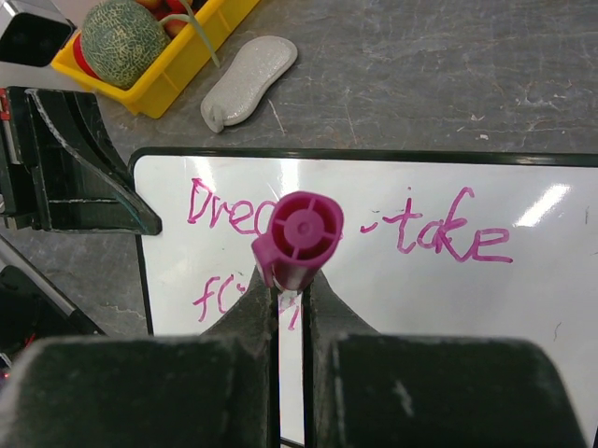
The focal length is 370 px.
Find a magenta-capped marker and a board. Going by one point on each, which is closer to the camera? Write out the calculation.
Magenta-capped marker: at (302, 238), depth ≈ 6.6 cm
Board: at (462, 245), depth ≈ 18.2 cm
Comparison: 6.6 < 18.2
Answer: magenta-capped marker
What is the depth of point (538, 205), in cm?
16.5
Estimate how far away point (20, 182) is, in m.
0.25
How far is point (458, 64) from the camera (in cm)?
39.0
